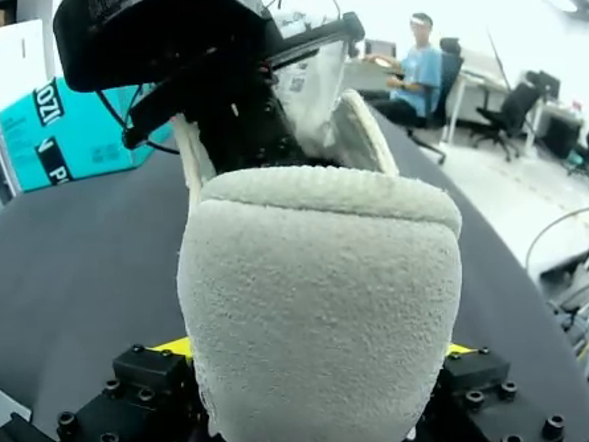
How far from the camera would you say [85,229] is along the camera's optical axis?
0.227 meters

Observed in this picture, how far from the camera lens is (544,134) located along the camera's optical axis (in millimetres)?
2613

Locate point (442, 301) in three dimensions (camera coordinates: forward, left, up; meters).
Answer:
(0.056, -0.034, -0.018)

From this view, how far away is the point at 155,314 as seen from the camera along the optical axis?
0.505 feet

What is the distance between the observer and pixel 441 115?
6.050 feet

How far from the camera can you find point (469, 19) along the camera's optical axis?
230.4 centimetres

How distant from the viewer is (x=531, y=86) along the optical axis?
178.1 centimetres

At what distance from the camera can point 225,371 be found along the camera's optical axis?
61 millimetres

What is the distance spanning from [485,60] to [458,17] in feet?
2.342

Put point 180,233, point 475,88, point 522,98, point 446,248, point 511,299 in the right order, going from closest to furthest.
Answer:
point 446,248 → point 511,299 → point 180,233 → point 522,98 → point 475,88

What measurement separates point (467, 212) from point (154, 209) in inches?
12.08

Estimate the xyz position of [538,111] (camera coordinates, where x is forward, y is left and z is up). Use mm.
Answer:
(2286, -2986, 1418)

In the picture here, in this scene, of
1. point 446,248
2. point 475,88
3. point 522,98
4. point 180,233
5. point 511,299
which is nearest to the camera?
point 446,248

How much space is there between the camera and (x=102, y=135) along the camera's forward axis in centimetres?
29.6

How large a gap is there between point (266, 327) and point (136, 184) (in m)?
0.308

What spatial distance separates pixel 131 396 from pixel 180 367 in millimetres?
20

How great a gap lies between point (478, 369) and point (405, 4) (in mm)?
3566

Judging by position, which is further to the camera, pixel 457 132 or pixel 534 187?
pixel 457 132

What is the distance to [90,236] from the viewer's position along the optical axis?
0.716 ft

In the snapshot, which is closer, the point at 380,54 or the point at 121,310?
the point at 121,310

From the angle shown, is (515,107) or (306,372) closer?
(306,372)

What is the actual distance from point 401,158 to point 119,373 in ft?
1.179

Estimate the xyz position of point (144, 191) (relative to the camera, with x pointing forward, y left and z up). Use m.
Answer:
(0.282, 0.168, 0.034)
